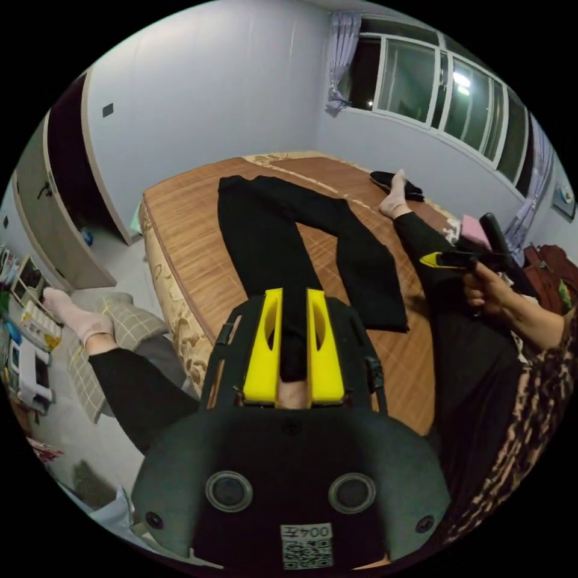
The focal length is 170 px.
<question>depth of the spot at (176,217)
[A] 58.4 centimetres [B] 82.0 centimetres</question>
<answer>[A] 58.4 centimetres</answer>
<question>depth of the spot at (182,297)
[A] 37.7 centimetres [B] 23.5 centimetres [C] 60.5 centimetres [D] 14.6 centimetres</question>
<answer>[A] 37.7 centimetres</answer>
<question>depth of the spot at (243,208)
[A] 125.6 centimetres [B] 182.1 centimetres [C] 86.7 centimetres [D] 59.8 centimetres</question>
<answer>[D] 59.8 centimetres</answer>
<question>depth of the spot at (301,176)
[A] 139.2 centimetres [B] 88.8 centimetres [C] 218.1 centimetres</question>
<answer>[B] 88.8 centimetres</answer>
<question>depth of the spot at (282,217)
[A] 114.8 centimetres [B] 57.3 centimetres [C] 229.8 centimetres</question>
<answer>[B] 57.3 centimetres</answer>
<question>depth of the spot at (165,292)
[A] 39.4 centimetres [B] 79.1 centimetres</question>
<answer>[A] 39.4 centimetres</answer>
